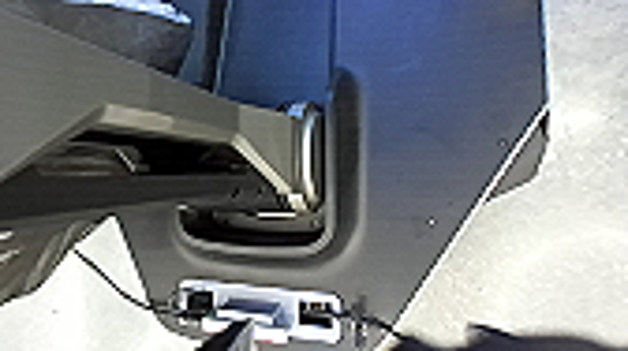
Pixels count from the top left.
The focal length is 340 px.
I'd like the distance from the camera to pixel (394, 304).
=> 360 millimeters.
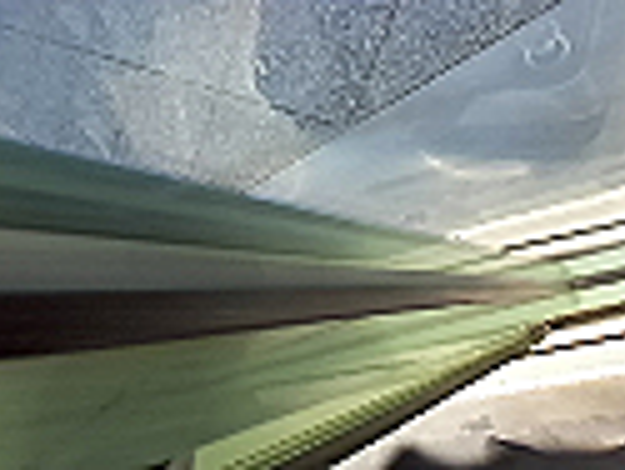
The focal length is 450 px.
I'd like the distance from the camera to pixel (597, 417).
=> 797 millimeters.
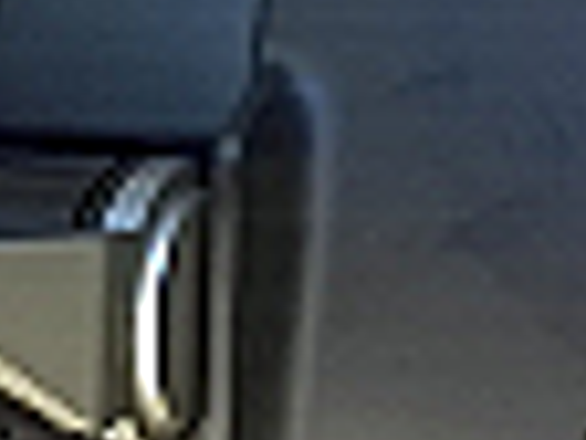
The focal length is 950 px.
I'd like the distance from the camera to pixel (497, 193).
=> 390 millimeters.
